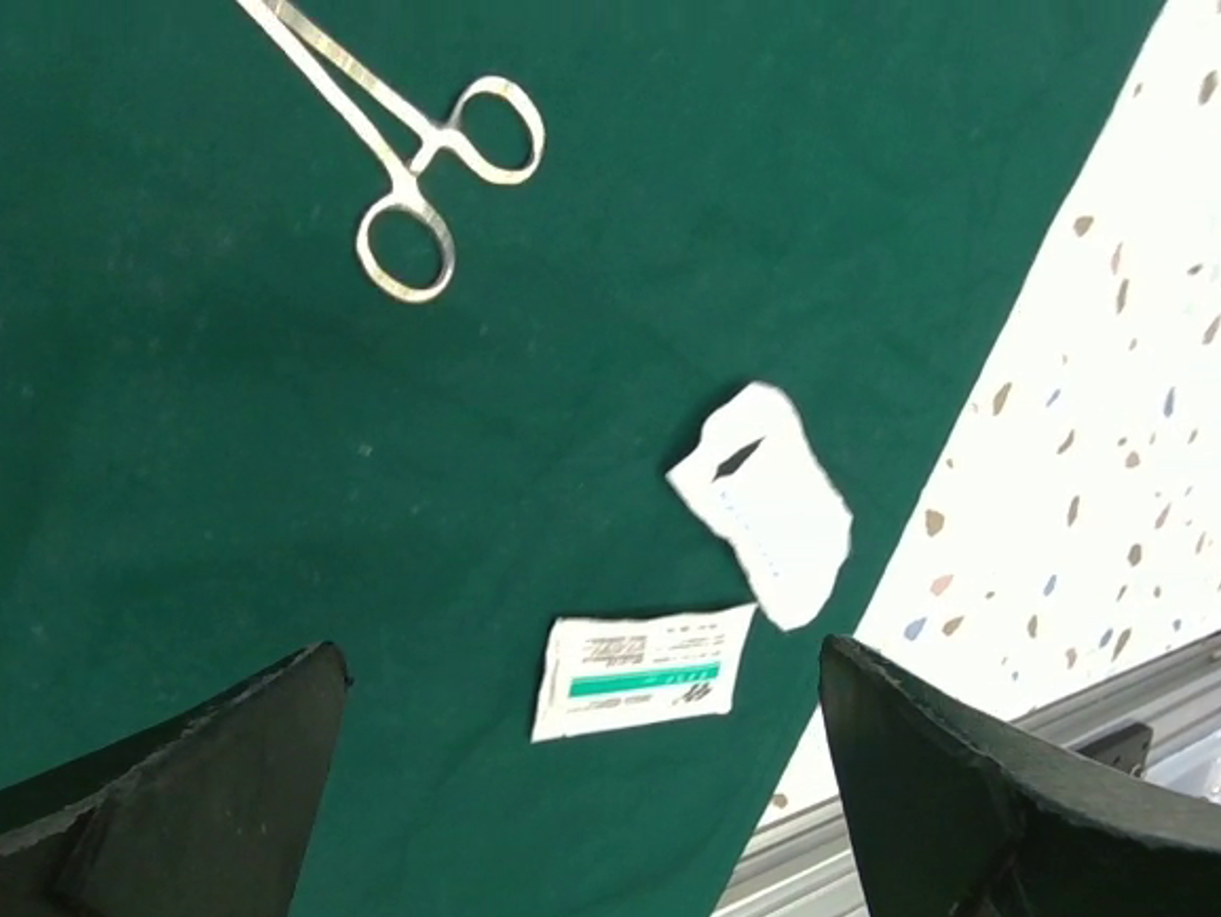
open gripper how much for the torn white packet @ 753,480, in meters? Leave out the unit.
0.047
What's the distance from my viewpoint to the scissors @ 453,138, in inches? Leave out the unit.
8.7
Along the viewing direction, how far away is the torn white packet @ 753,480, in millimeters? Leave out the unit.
301
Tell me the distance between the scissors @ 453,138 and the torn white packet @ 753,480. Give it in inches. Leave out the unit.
6.0
